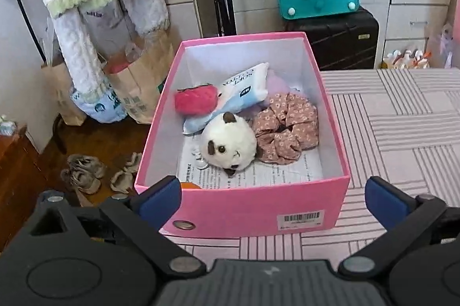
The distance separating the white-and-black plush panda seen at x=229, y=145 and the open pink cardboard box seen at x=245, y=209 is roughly 9.7 cm.
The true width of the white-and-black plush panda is 7.5 cm.
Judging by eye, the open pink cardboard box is 27.6 cm from the camera.
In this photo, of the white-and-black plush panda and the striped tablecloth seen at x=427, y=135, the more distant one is the striped tablecloth.
